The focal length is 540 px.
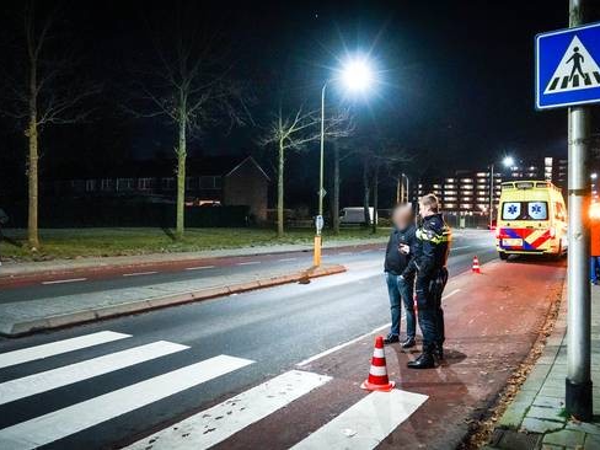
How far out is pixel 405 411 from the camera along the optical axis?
514 cm

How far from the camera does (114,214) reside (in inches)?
1922

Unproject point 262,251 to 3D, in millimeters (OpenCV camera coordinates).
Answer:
(-1745, 1247, 25642)

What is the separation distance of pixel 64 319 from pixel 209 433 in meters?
5.06

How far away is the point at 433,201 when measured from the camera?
672cm

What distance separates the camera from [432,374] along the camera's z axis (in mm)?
6316

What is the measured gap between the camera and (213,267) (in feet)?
59.8

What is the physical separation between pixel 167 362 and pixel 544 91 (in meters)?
5.27

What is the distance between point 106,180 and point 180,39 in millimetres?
49700

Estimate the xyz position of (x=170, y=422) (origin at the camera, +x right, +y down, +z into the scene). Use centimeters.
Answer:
(-117, 179, 499)

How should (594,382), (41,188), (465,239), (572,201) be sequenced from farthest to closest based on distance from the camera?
(41,188) > (465,239) > (594,382) > (572,201)

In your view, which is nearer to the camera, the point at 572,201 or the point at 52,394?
the point at 572,201

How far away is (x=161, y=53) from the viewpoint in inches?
1075

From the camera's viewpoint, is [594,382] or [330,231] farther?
[330,231]

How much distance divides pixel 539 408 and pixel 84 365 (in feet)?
16.8

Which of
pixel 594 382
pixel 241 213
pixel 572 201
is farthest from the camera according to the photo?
pixel 241 213

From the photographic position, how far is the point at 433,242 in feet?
21.2

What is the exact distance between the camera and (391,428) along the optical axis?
187 inches

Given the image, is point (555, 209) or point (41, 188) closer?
point (555, 209)

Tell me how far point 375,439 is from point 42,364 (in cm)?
433

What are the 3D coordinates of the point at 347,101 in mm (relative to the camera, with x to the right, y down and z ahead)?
(3431, -8899, 38764)

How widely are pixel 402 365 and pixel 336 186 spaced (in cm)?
3539

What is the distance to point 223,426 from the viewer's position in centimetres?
484
